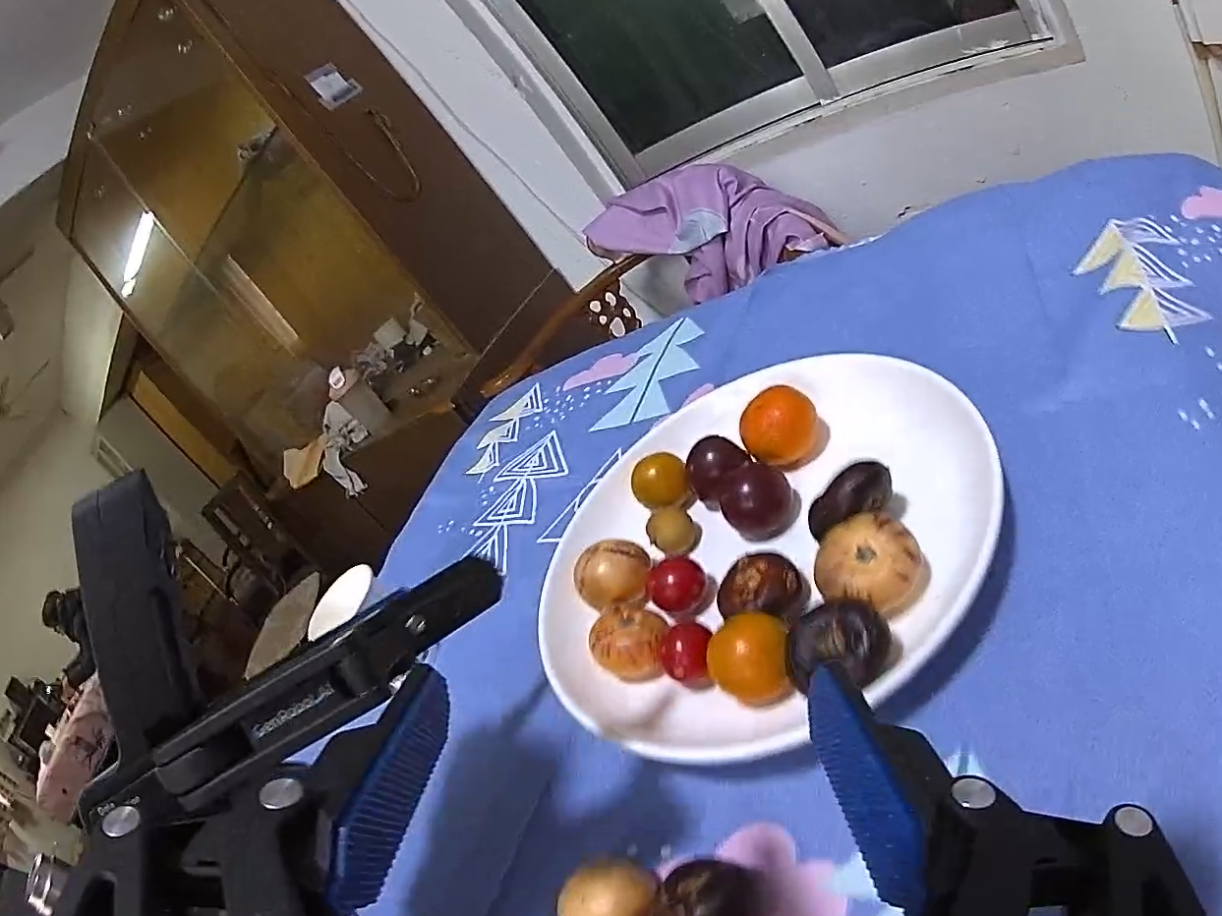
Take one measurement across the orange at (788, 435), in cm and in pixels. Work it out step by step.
Actual span ≈ 4.6 cm
Edge pixels: (752, 399), (809, 455)
Span in pixels = sqrt((809 - 752)^2 + (455 - 399)^2) = 80 px
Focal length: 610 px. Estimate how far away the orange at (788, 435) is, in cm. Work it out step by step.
Depth = focal length * actual span / span in pixels = 610 * 4.6 / 80 = 35.1 cm
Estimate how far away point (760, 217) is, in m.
0.909
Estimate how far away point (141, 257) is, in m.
1.248
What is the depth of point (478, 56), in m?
1.078
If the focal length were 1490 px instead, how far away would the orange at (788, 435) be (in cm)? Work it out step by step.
Depth = focal length * actual span / span in pixels = 1490 * 4.6 / 80 = 85.7 cm
